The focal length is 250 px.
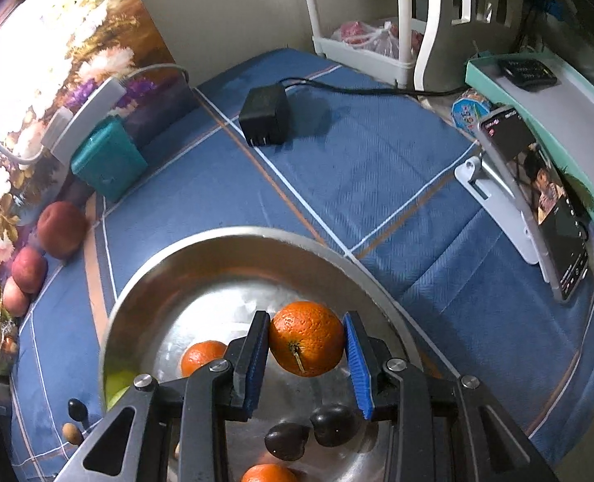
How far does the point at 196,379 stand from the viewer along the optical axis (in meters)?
0.065

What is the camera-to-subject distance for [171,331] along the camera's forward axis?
0.573ft

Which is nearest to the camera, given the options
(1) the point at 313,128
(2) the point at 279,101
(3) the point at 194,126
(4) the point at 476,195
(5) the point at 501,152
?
(5) the point at 501,152

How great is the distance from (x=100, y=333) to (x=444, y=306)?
1.012 feet

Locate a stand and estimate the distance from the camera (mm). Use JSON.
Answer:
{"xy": [508, 219], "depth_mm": 159}

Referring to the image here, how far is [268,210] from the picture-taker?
0.679 ft

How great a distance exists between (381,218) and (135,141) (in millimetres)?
344

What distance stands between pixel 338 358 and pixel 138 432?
85mm

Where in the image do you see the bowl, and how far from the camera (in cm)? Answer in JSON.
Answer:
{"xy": [239, 238], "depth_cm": 16.2}

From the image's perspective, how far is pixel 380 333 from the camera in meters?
0.129

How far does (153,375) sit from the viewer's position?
161 millimetres

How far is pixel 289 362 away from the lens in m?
0.099

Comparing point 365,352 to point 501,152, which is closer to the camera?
point 365,352

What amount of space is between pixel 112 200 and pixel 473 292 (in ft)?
1.293

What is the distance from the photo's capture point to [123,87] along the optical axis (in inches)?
7.67

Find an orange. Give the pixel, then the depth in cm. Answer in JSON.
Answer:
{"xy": [306, 338], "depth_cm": 9.8}

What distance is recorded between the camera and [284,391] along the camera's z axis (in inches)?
5.68

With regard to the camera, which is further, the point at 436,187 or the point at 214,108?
the point at 214,108

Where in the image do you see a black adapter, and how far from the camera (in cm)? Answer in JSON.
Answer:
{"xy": [264, 115], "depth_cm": 21.0}

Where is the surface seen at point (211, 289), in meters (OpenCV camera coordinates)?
(-0.065, 0.036, 0.181)

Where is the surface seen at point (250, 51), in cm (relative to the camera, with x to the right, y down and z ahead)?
(-8.7, -34.9, 36.2)
